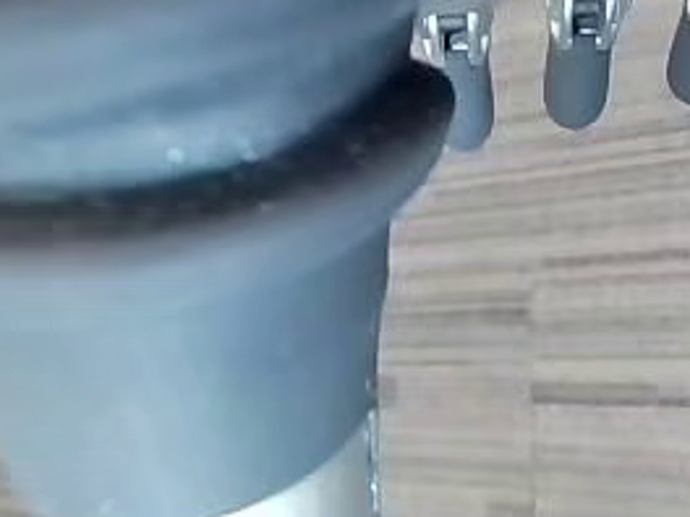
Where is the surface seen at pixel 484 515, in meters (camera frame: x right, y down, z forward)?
(0.113, 0.203, 0.645)

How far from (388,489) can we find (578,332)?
0.748 ft

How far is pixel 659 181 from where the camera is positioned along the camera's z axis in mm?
545

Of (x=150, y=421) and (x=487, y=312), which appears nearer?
(x=150, y=421)

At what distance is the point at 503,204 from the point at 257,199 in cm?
59.4

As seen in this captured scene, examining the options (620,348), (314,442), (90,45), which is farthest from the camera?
(620,348)

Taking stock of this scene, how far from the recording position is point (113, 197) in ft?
0.18

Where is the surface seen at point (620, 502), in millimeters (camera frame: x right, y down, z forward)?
(200, 177, 569)

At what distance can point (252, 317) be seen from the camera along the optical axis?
58 millimetres

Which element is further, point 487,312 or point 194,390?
point 487,312

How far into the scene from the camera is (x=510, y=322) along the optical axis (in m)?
0.63

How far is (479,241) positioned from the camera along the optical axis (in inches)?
25.46

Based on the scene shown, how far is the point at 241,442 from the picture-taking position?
65mm

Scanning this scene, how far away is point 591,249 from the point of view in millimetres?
581

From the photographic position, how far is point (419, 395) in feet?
2.25

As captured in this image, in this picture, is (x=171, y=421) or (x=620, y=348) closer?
(x=171, y=421)

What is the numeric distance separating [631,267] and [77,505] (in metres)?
0.54

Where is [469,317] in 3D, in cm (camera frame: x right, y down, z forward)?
(10.3, 4.9, 65.3)

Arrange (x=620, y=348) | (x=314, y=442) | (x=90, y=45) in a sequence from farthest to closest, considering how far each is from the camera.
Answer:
(x=620, y=348) → (x=314, y=442) → (x=90, y=45)

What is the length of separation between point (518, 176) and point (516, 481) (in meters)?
0.24

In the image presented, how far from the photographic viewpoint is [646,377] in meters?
0.56
